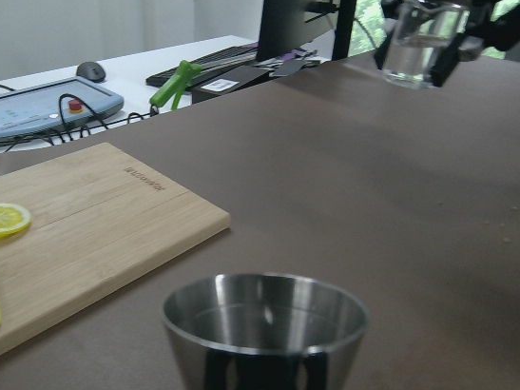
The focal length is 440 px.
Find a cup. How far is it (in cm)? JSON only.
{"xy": [267, 381], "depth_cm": 16.8}
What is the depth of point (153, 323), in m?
0.35
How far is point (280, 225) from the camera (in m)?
0.47
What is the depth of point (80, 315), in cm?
36.0
